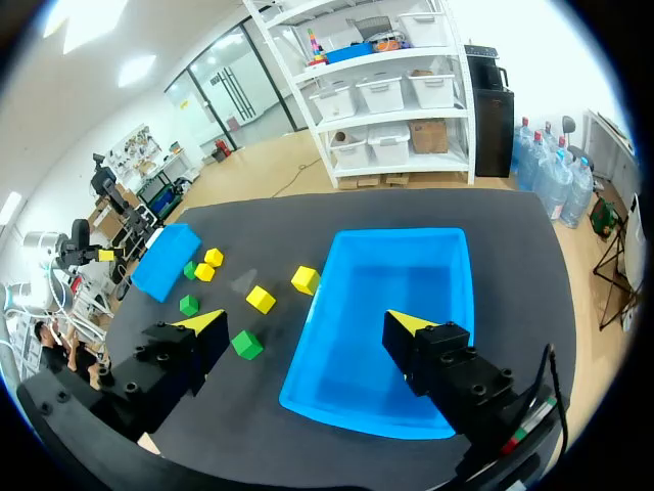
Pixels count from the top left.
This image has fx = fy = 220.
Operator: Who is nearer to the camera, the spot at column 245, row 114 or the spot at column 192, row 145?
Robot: spot at column 245, row 114
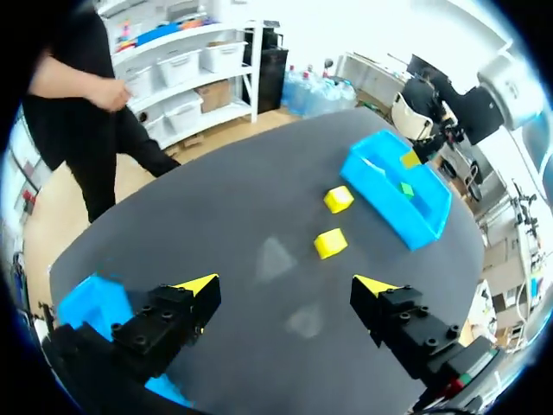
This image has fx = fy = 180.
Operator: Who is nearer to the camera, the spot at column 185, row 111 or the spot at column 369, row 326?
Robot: spot at column 369, row 326
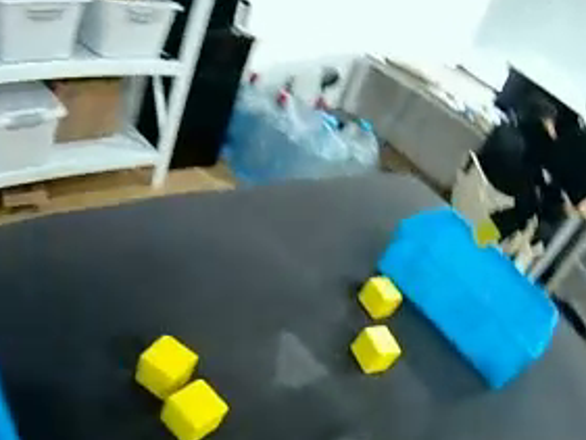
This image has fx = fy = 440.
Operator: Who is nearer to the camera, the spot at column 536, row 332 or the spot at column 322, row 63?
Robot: spot at column 536, row 332
